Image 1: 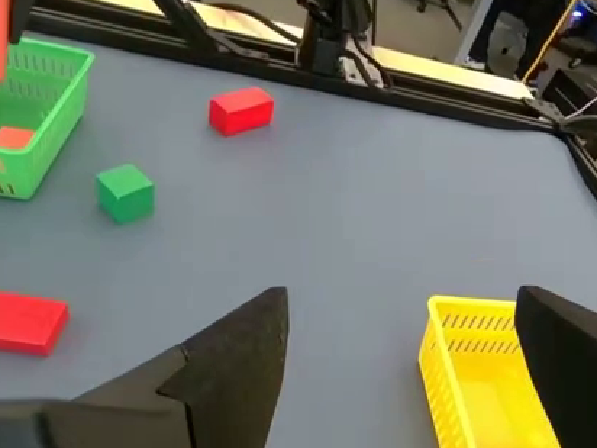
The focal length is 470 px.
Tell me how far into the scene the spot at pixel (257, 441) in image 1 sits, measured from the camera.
85 millimetres.
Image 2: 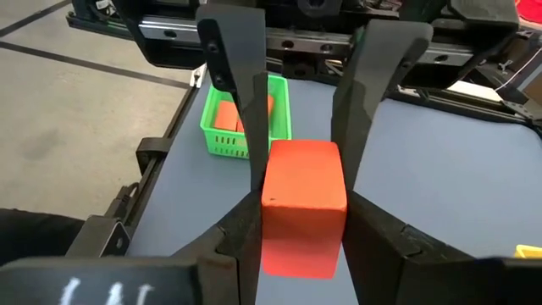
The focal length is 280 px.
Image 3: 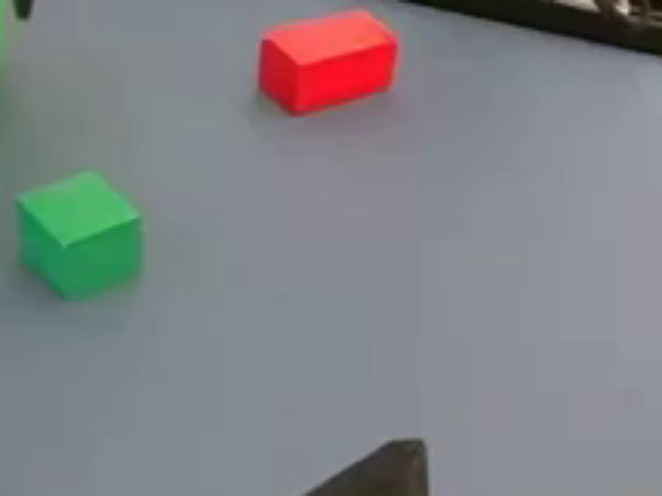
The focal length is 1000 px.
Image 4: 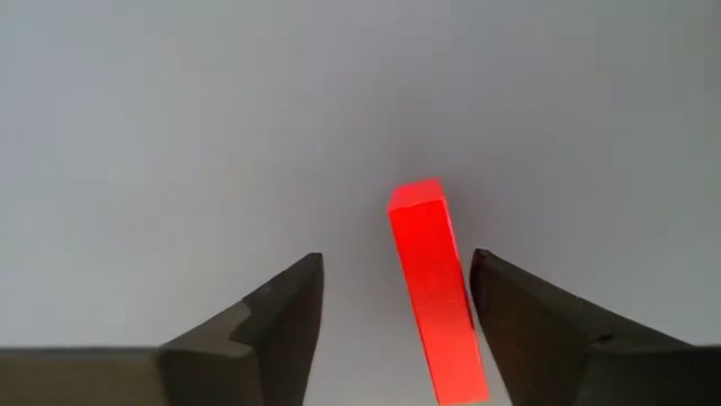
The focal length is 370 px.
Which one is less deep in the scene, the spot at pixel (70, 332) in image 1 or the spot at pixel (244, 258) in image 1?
The spot at pixel (70, 332) in image 1 is nearer the lens.
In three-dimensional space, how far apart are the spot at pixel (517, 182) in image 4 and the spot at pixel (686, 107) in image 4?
approx 56 millimetres
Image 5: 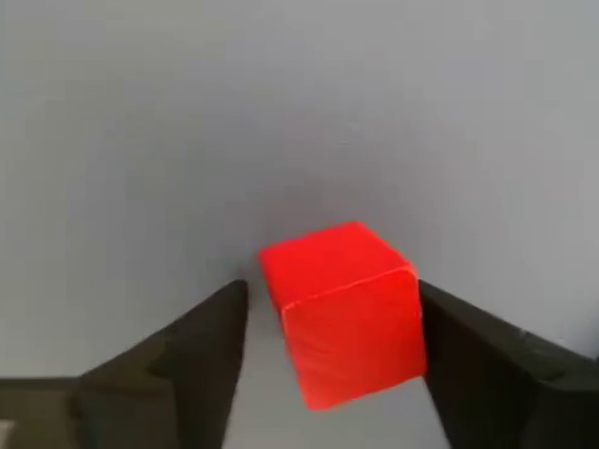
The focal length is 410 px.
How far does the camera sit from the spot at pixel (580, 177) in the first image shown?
Roughly 562 millimetres.
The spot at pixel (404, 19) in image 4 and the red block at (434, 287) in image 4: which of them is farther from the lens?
The spot at pixel (404, 19) in image 4 is the more distant one.
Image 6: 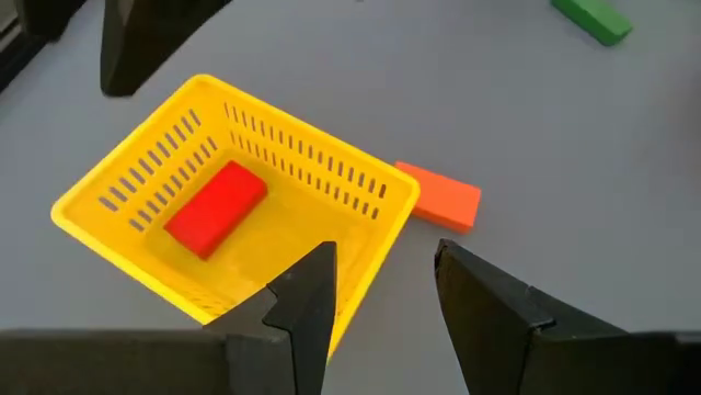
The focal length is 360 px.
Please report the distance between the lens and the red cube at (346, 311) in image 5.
The red cube at (346, 311) in image 5 sits about 78 millimetres away.
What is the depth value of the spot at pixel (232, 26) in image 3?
Looks like 529 millimetres.
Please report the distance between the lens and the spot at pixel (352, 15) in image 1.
About 525 millimetres from the camera.
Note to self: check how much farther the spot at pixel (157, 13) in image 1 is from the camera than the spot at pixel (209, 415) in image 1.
About 556 millimetres further away.
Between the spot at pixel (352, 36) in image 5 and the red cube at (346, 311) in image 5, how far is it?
About 59 millimetres.
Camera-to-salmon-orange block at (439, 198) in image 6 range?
I'd estimate 236 millimetres.
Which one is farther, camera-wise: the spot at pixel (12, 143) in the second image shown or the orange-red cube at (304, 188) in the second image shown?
The spot at pixel (12, 143) in the second image shown.
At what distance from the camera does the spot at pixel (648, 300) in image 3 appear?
About 415 millimetres.
